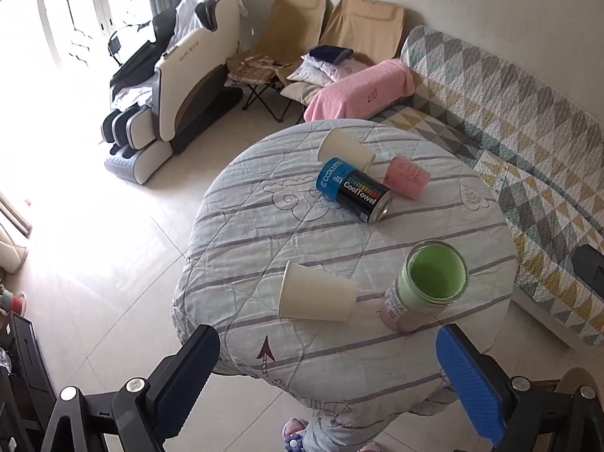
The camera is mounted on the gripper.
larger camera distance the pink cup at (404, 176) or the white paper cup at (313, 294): the pink cup
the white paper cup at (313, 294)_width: 5.8 cm
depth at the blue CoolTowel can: 40.7 cm
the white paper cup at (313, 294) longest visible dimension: 8.7 cm
